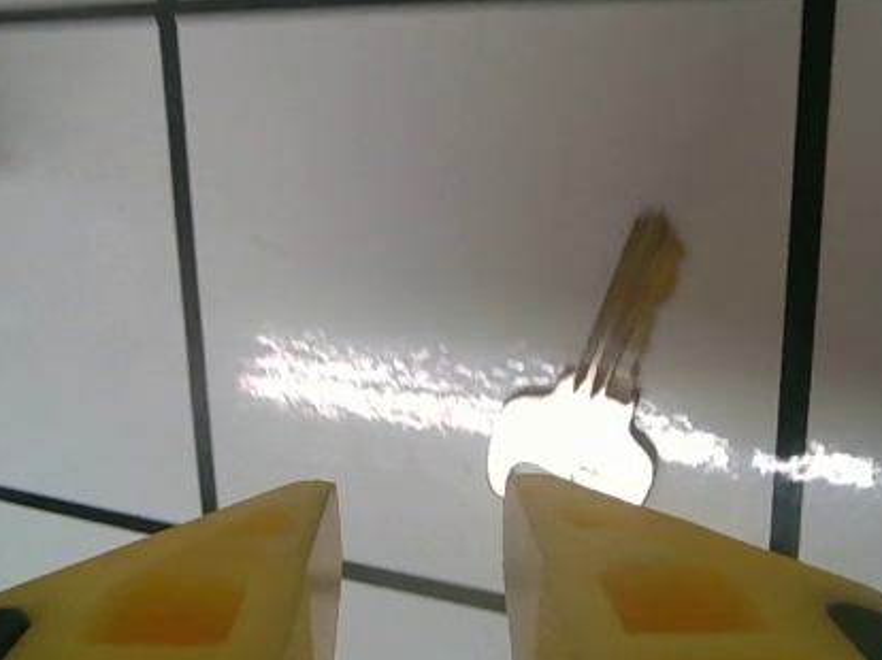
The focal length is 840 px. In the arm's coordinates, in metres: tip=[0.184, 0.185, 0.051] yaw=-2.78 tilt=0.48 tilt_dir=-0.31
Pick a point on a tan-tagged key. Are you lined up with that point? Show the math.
Tan-tagged key: pixel (599, 380)
Spot straight below the gripper: (520, 383)
Gap right in the image ≈ 0.012 m
Gap up in the image ≈ 0.003 m
Image right, in the arm's axes = (cos(yaw), sin(yaw)) = (cos(-2.78), sin(-2.78)) = (-0.935, -0.354)
Image up, in the arm's axes = (-sin(yaw), cos(yaw)) = (0.354, -0.935)
Move = gap right × image right + gap up × image up = 0.012 × (-0.935, -0.354) + 0.003 × (0.354, -0.935) = (-0.010, -0.007) m
New position = tip + move = (0.184, 0.185) + (-0.010, -0.007) = (0.174, 0.178) m
Length of the move = √((-0.010)² + (-0.007)²) = 0.012 m
Lined up (within 0.02 m)? 0.012 < 0.02, so yes
